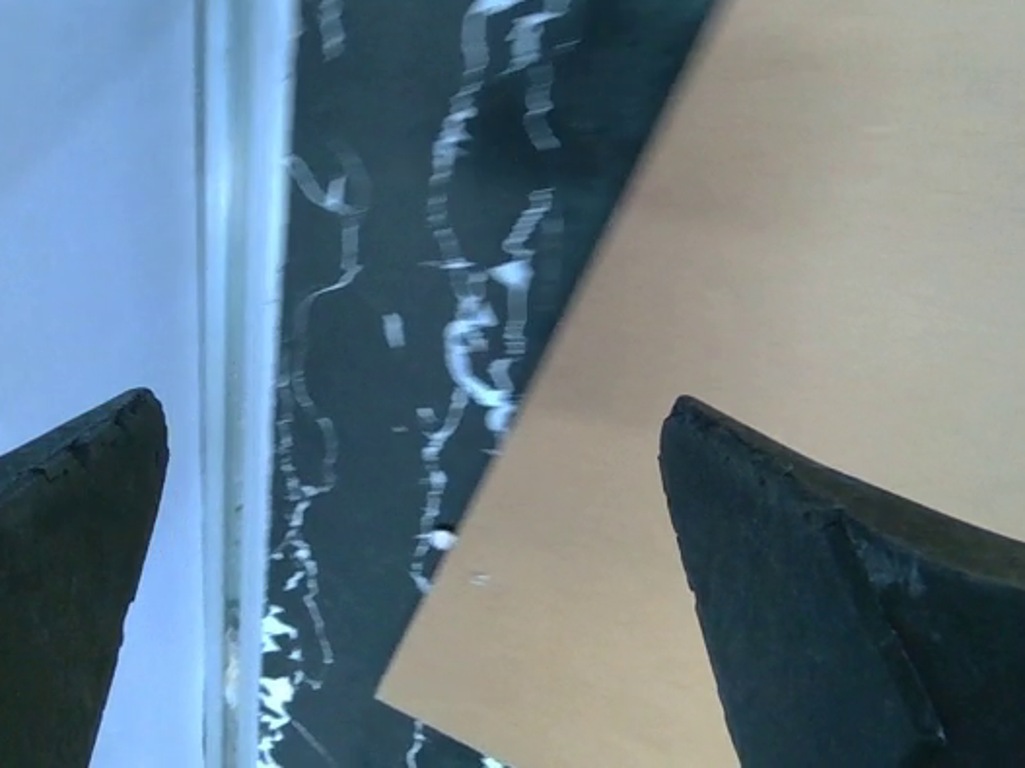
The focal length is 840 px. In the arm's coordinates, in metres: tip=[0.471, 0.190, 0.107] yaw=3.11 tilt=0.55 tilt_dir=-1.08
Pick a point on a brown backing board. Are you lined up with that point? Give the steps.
Brown backing board: pixel (928, 263)
Where the gripper would land: (505, 262)
Offset right in the picture ≈ 0.098 m
Offset up in the picture ≈ 0.010 m
Picture right, in the arm's axes = (cos(yaw), sin(yaw)) = (cos(3.11), sin(3.11)) = (-1.000, 0.032)
Picture up, in the arm's axes = (-sin(yaw), cos(yaw)) = (-0.032, -1.000)
Move = offset right · picture right + offset up · picture up = 0.098 · (-1.000, 0.032) + 0.010 · (-0.032, -1.000) = (-0.098, -0.007) m
Goal = tip + move = (0.471, 0.190) + (-0.098, -0.007) = (0.373, 0.183) m
Length of the move = √((-0.098)² + (-0.007)²) = 0.098 m
Lined up (within 0.02 m)? 0.098 ≥ 0.02, so no
